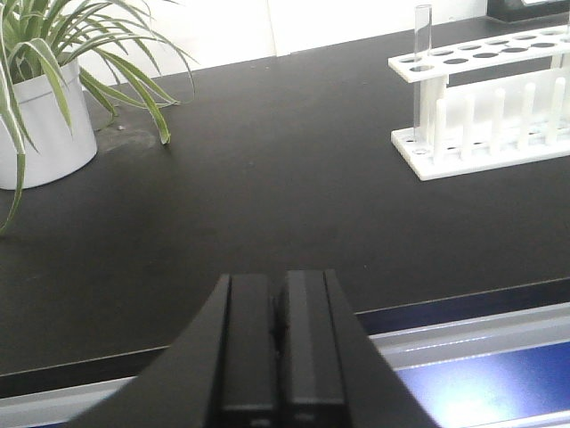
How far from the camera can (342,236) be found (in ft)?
1.244

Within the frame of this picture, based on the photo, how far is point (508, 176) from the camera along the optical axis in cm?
41.6

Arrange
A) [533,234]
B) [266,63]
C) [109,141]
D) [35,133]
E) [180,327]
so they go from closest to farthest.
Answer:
1. [180,327]
2. [533,234]
3. [35,133]
4. [109,141]
5. [266,63]

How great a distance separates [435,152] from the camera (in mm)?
437

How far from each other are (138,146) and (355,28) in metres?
0.555

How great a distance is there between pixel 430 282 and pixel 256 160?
272 mm

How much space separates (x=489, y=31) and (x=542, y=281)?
27.01 inches

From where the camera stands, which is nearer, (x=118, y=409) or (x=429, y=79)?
(x=118, y=409)

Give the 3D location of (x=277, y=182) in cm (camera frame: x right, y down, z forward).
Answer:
(0.1, -1.6, 47.6)

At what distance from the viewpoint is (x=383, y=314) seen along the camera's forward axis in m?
0.309

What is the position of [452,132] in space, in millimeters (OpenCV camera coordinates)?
(178, -65, 445)

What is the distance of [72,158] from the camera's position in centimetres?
57.4

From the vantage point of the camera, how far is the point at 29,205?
0.523m

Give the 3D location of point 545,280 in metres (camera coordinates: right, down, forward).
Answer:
(0.186, 0.058, 0.306)

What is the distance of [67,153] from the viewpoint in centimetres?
56.6

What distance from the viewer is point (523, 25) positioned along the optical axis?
83.8 cm

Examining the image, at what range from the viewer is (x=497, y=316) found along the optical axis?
32.1cm

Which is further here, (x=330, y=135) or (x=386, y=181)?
(x=330, y=135)

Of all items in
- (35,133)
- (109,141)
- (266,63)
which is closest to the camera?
(35,133)

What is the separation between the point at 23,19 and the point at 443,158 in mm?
476

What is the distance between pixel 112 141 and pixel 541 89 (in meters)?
0.555

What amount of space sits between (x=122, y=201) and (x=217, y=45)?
544 mm
